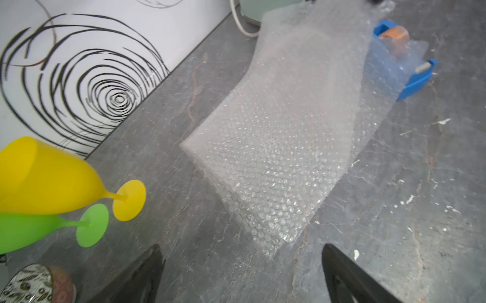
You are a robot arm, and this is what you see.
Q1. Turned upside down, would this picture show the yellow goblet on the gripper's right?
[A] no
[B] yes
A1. B

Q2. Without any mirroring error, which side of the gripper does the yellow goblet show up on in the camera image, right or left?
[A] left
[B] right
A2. A

